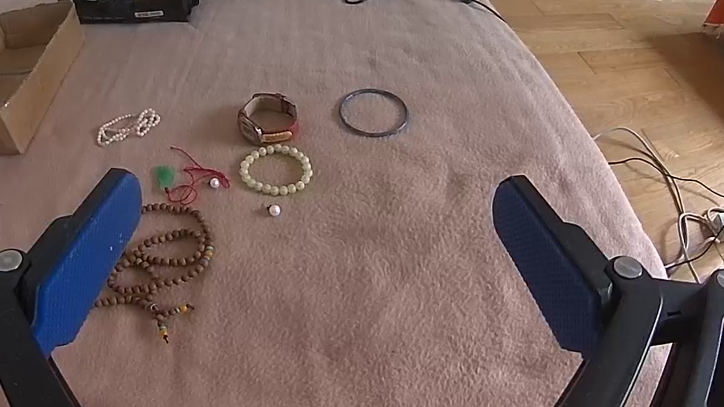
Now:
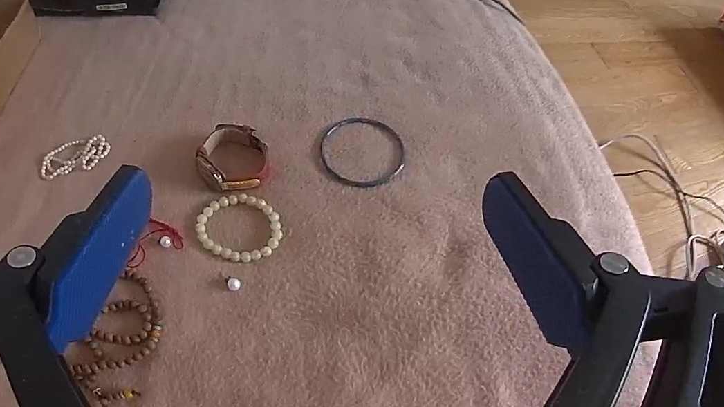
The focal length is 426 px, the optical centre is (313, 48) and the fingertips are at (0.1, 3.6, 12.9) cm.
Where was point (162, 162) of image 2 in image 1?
[207, 127]
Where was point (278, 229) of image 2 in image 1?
[308, 169]
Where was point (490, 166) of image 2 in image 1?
[479, 121]
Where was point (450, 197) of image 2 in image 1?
[447, 143]
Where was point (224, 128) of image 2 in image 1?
[260, 96]
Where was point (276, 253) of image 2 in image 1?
[309, 187]
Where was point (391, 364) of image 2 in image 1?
[409, 267]
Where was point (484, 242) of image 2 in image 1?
[477, 173]
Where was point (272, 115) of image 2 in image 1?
[298, 90]
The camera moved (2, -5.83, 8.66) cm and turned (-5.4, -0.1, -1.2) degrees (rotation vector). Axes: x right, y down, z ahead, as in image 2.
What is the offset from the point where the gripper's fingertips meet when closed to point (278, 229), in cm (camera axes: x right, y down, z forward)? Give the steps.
In image 1: (308, 169)
Lens distortion: too large to triangulate
Depth by eye ≈ 28.6 cm
Right of the camera ≈ -2.5 cm
Down from the camera ≈ 13.0 cm
Offset = (right, down, depth) - fingertips = (-2.5, 13.0, 28.6) - (0.1, 3.6, 12.9) = (-2.6, 9.4, 15.7) cm
Between the fingers? no
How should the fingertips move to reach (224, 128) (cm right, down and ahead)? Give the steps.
In image 1: (260, 96)
Lens distortion: small
Corrected for the turn = (260, 96) rotated by (5.4, 0.1, 1.2) degrees = (261, 55)
Parallax in y = 55 - 128 = -73 px
Pixels from centre = 55 - 48 = 7 px
Depth = (focal length * move down - pixels from centre * move ahead) / parallax = (426 * (-5.83) - 7 * 8.66) / (-73) = (-2483.58 - 60.62) / (-73) = -2544.2 / (-73) = 34.9 cm
Right of the camera ≈ -7.5 cm
Down from the camera ≈ 6.7 cm
Offset = (right, down, depth) - fingertips = (-7.5, 6.7, 34.9) - (0.1, 3.6, 12.9) = (-7.6, 3.1, 22.0) cm
Between the fingers? no
